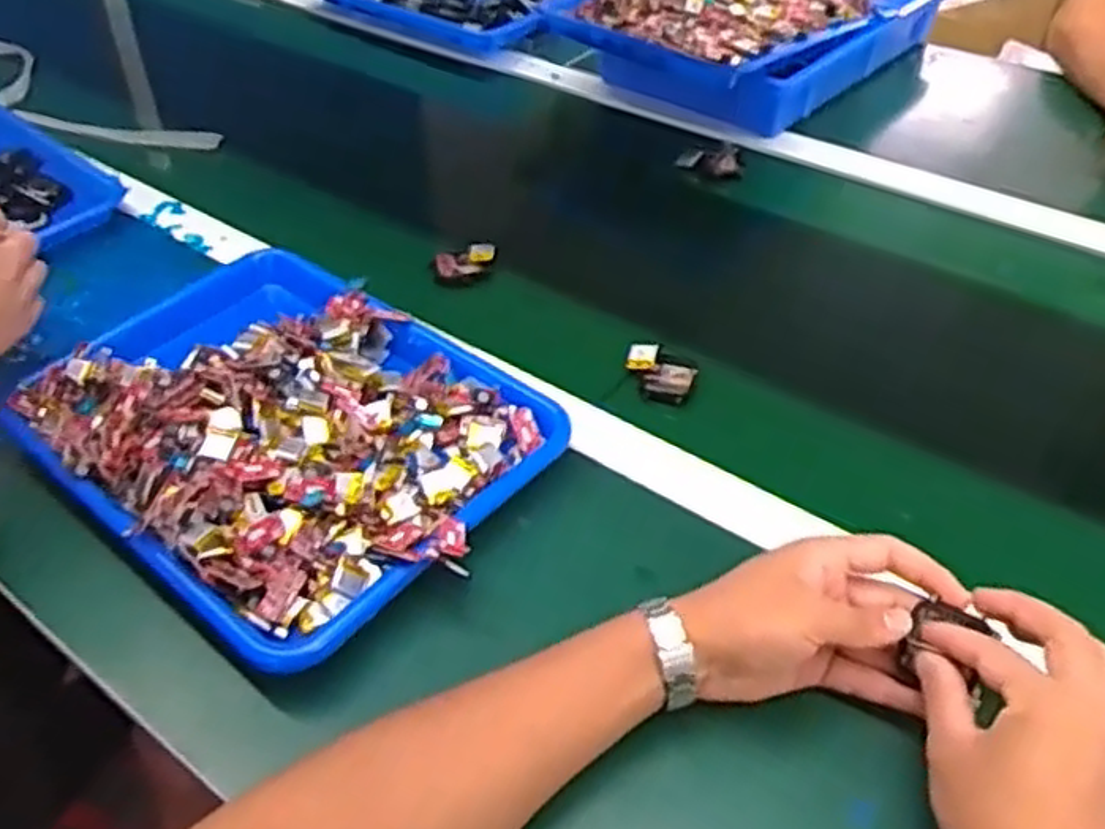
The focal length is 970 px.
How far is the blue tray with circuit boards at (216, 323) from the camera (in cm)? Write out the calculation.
Opposite edges: (186, 612), (480, 357)
True size ≈ 26.1 cm
Size in the image = sqrt((480 - 186)^2 + (612 - 357)^2) = 389 px
Depth = focal length * true size / size in the image = 970 * 26.1 / 389 = 65.1 cm
